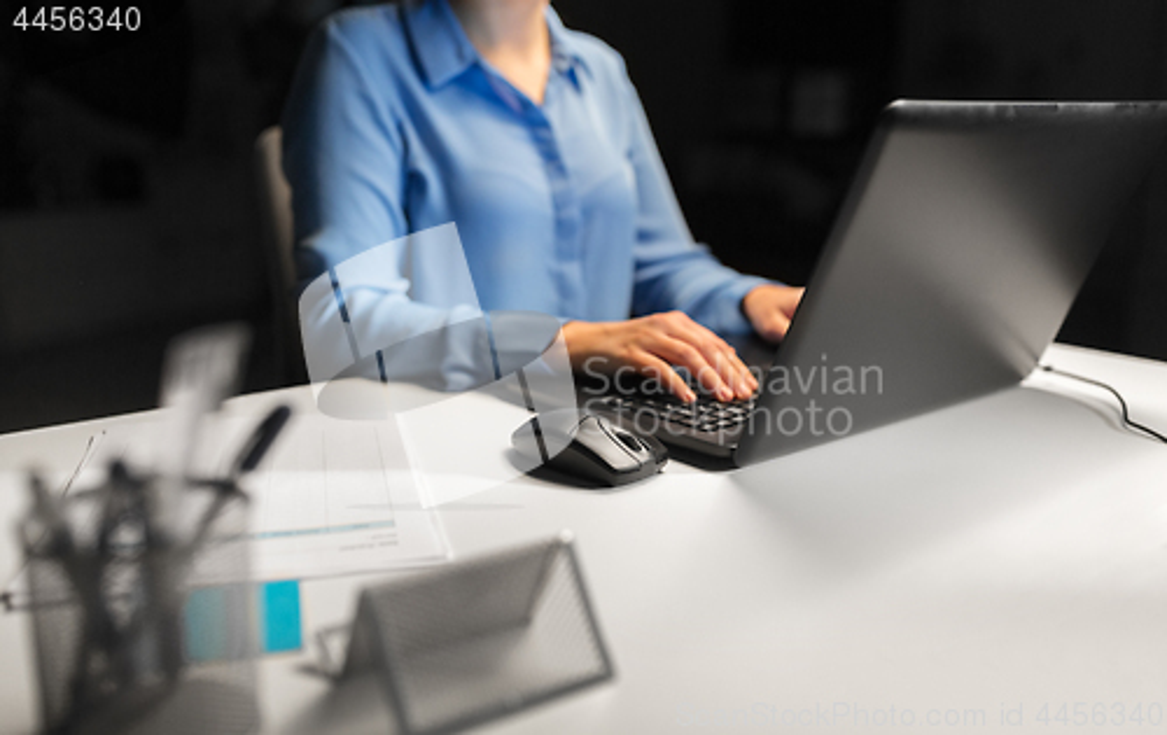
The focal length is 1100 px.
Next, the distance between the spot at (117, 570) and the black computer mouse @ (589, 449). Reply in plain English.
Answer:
They're about 13 inches apart.
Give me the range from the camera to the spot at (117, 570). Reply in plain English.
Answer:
It's about 17 inches away.
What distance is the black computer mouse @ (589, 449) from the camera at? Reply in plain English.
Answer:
About 28 inches from the camera.
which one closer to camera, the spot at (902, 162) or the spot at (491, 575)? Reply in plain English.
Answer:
I'd say the spot at (491, 575).
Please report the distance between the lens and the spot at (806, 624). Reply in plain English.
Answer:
Maybe 22 inches.
